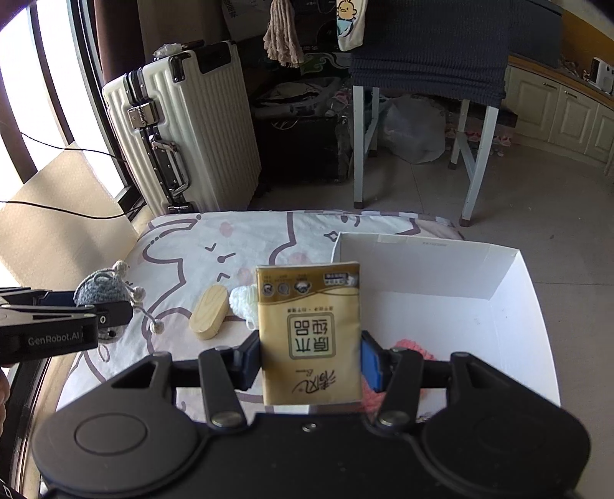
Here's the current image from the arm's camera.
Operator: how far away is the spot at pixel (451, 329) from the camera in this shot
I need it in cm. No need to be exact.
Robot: Somewhere near 37cm.
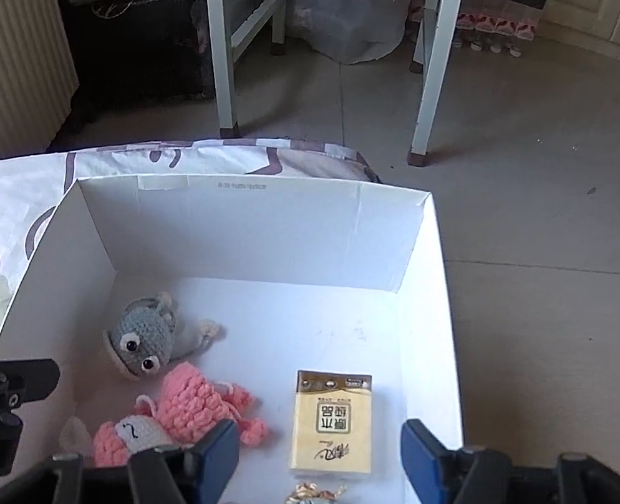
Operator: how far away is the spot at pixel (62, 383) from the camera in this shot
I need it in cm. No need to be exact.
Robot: Somewhere near 29cm.
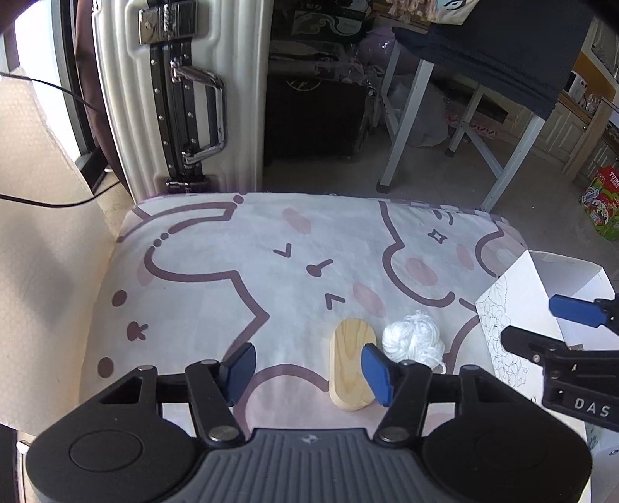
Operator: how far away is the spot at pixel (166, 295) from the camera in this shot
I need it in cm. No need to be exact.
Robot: Somewhere near 29cm.
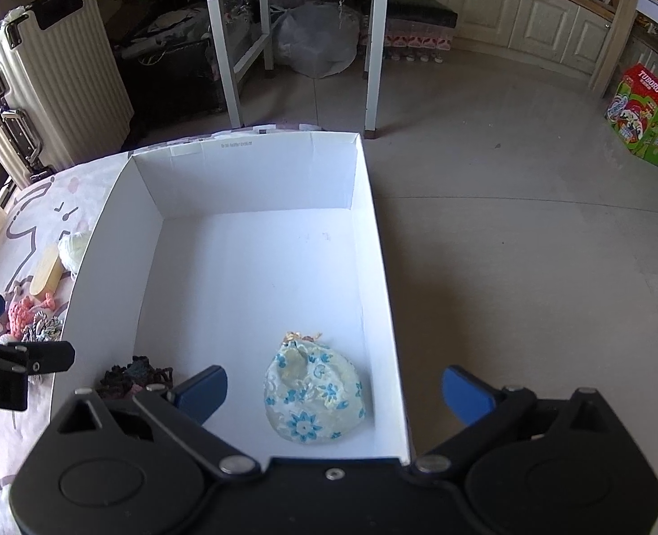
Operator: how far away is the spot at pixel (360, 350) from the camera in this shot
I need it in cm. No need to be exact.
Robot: Somewhere near 32cm.
